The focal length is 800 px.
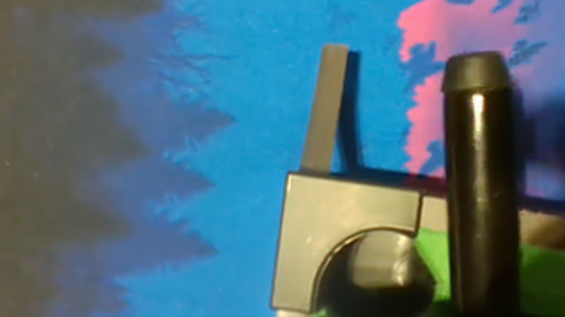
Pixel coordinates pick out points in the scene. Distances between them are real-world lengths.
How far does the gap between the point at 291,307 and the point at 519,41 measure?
5.34 inches

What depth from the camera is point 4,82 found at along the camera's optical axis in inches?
12.05

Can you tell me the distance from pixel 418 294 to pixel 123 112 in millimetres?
130

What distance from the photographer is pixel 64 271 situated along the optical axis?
0.999 feet

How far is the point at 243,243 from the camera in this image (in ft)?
0.980

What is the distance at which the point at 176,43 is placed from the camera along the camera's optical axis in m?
0.301

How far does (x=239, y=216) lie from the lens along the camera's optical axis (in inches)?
11.76

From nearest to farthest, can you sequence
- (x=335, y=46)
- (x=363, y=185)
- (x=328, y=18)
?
(x=363, y=185) < (x=335, y=46) < (x=328, y=18)

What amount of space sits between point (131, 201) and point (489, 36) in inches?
5.73

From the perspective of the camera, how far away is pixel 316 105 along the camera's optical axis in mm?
260

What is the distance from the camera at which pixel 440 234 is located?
22.0cm

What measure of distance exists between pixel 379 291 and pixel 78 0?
0.155 meters

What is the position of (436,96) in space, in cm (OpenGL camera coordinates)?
(5.7, 2.3, -29.2)

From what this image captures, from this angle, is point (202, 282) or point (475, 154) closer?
point (475, 154)

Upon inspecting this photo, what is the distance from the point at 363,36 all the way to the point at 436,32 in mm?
27

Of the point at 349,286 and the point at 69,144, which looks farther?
the point at 69,144

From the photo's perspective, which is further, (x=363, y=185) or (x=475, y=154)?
(x=363, y=185)

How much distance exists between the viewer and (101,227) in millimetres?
303

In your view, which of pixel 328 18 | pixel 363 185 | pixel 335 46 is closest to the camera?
pixel 363 185

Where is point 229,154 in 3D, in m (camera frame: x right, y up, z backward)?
(-0.020, 0.001, -0.299)

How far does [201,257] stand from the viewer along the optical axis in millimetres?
300

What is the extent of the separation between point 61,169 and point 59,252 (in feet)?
0.100

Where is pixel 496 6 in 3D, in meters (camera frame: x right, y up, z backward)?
(0.079, 0.056, -0.290)
